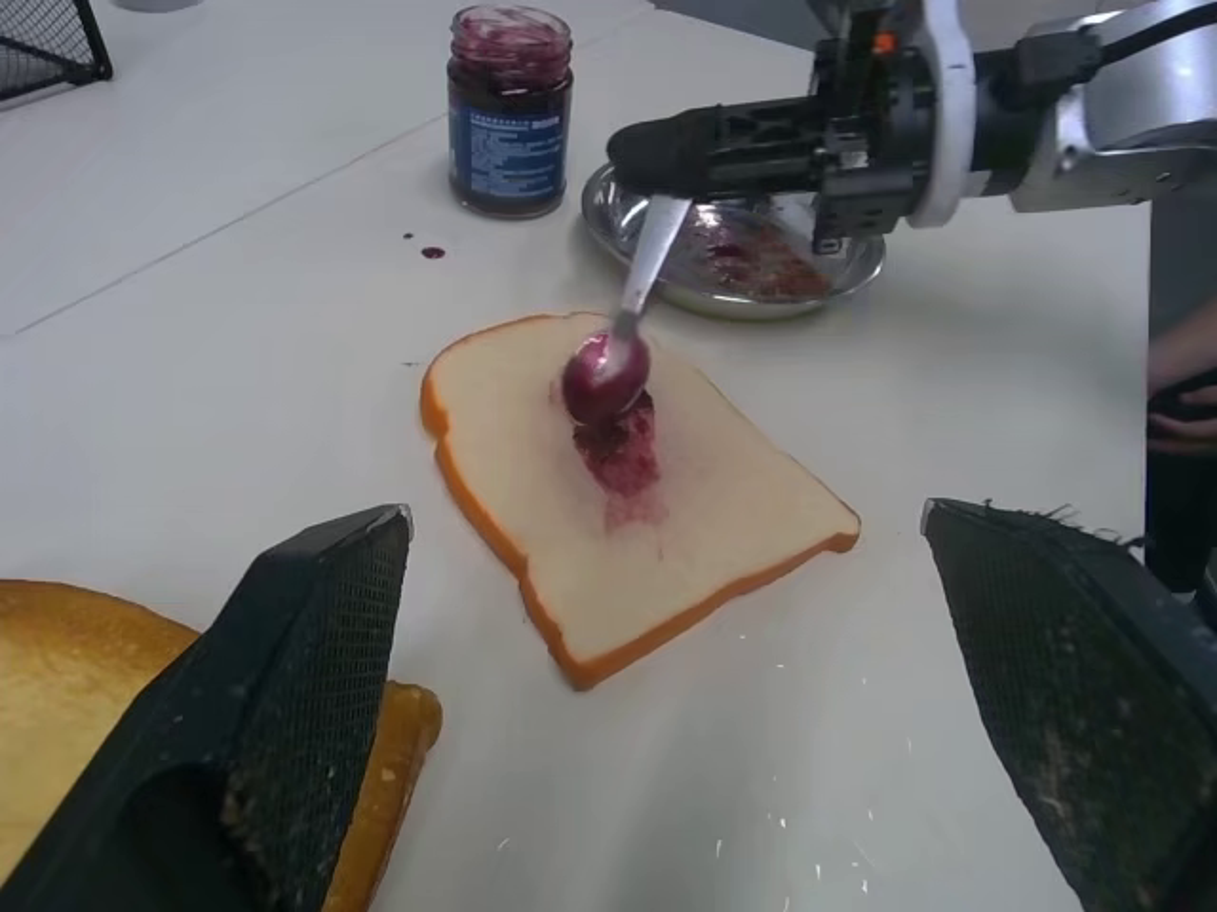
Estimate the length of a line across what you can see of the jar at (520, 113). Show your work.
True size ≈ 5.4 cm
Opposite edges: (449, 113), (569, 113)
Size in pixels = 569 − 449 = 120 px
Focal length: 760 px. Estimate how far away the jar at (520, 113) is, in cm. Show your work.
Distance from the camera = focal length × true size / size in pixels = 760 × 5.4 / 120 = 34.2 cm
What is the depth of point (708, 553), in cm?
22.9
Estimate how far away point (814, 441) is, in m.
0.29
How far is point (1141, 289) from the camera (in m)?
0.39
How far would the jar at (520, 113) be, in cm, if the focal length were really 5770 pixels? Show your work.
Distance from the camera = focal length × true size / size in pixels = 5770 × 5.4 / 120 = 259.7 cm
